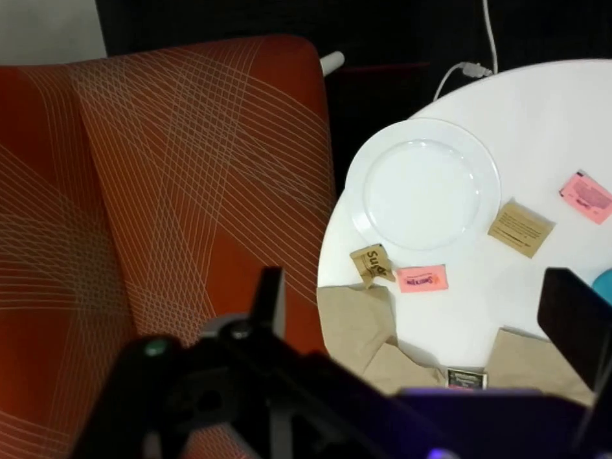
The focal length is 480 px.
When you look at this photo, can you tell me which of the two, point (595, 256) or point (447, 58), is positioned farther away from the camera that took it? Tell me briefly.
point (447, 58)
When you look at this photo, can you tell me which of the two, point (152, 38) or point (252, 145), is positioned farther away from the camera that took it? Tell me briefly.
point (152, 38)
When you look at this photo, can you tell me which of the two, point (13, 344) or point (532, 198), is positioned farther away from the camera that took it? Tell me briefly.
point (13, 344)
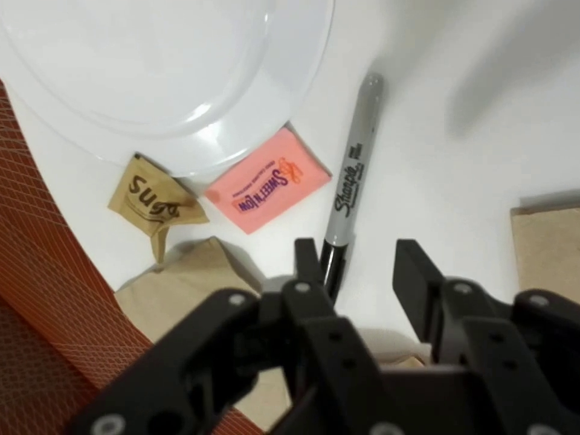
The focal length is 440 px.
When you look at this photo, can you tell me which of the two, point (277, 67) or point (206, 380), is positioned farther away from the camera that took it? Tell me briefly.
point (277, 67)
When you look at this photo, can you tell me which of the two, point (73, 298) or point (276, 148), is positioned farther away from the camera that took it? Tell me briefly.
point (73, 298)
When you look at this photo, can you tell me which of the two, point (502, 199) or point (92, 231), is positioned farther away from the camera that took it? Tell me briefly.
point (92, 231)
